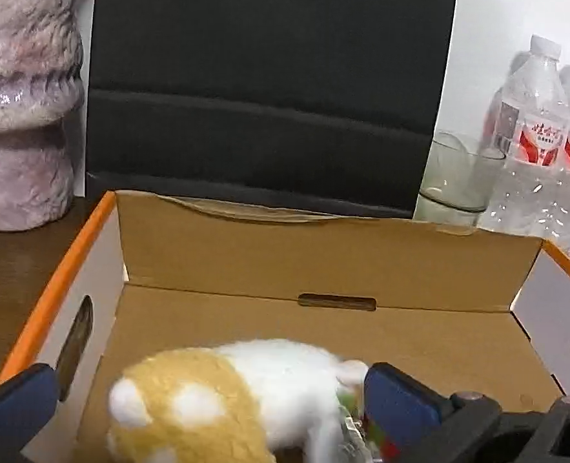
**Work out how far the surface at [216, 283] is from the surface at [326, 407]. [cm] Reply in plain English.**
The actual distance between the surface at [216, 283] and the surface at [326, 407] is close to 15 centimeters.

**Work out how far the surface at [549, 33] is from the surface at [205, 68]. [cm] Reply in plain English.**
The actual distance between the surface at [549, 33] and the surface at [205, 68] is close to 36 centimeters.

**Work out how far the surface at [247, 248] is from the surface at [448, 429]. [cm] Reply in plain English.**
The actual distance between the surface at [247, 248] and the surface at [448, 429] is close to 25 centimeters.

**Need depth of the surface at [247, 248] from the camera. [cm] Reply in plain English.**
From where the picture was taken, the surface at [247, 248] is about 33 centimeters away.

**Is the surface at [216, 283] nearer to the point the photo was taken from than the surface at [448, 429]?**
no

**Which object, the surface at [549, 33] or the surface at [205, 68], has more distance to the camera? Reply in plain English.**
In this photo, of the surface at [549, 33] and the surface at [205, 68], the more distant one is the surface at [549, 33].

**Tell me the distance between the camera and the surface at [501, 288]. [cm] Reply in plain English.**
In camera coordinates, the surface at [501, 288] has a depth of 36 centimeters.

**What's the camera's distance to the surface at [326, 407] (cm)? Reply in plain English.**
The camera depth at the surface at [326, 407] is 21 centimeters.

